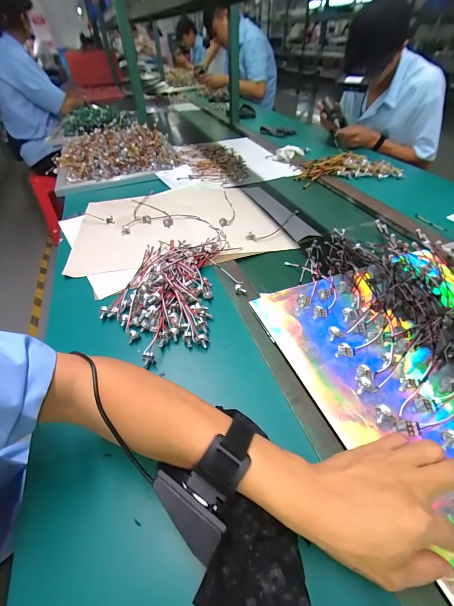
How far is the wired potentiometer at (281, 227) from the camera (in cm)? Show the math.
Endpoints: (246, 238), (297, 214)
Physical span ≈ 13.7 cm
Apparent span = √((297 - 246)² + (238 - 214)²) = 56 px
Focal length ≈ 270 px
Distance = focal length · physical span / apparent span = 270 · 13.7 / 56 = 66.1 cm
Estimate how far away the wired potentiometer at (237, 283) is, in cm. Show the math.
Endpoints: (211, 257), (244, 295)
Physical span ≈ 9.8 cm
Apparent span = √((244 - 211)² + (295 - 257)²) = 50 px
Distance = focal length · physical span / apparent span = 270 · 9.8 / 50 = 52.9 cm
